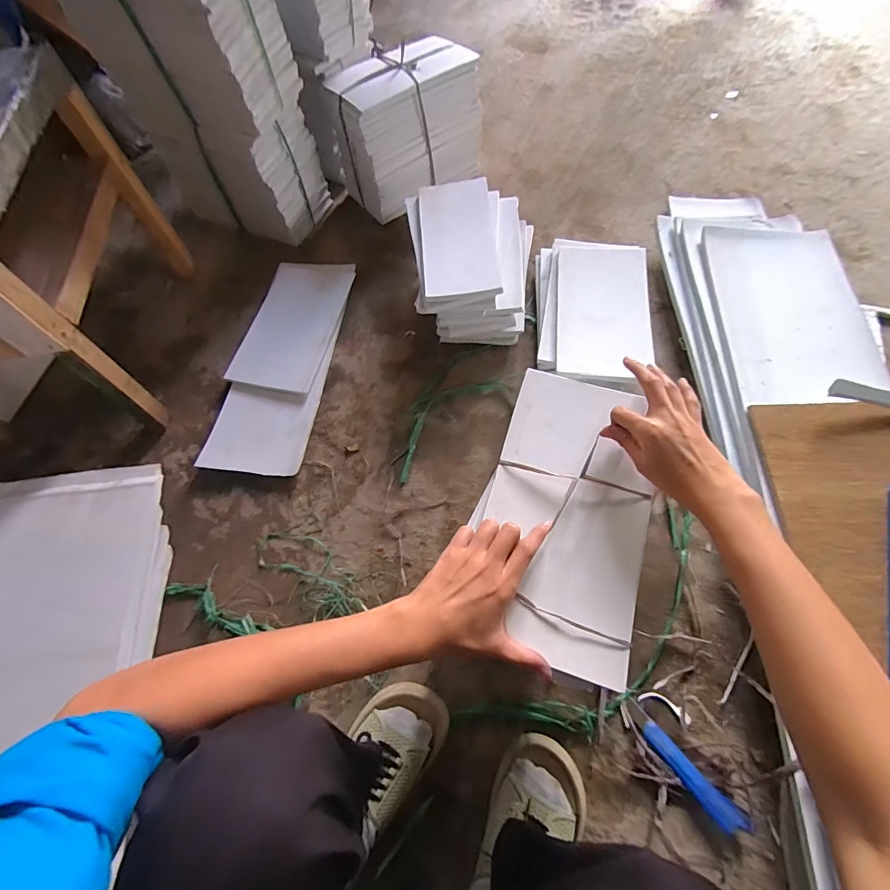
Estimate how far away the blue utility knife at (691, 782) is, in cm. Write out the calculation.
Edge pixels: (643, 725), (748, 832)
Real span parallel to the image plane ≈ 17.7 cm
Span in pixels = √((748 − 643)² + (832 − 725)²) = 150 px
Focal length ≈ 430 px
Distance from the camera = focal length × real span ÷ span in pixels = 430 × 17.7 ÷ 150 = 50.7 cm
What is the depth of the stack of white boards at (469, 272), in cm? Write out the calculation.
Edge pixels: (473, 179), (474, 344)
Real span parallel to the image plane ≈ 31.1 cm
Span in pixels = √((474 − 473)² + (344 − 179)²) = 165 px
Distance from the camera = focal length × real span ÷ span in pixels = 430 × 31.1 ÷ 165 = 81.0 cm
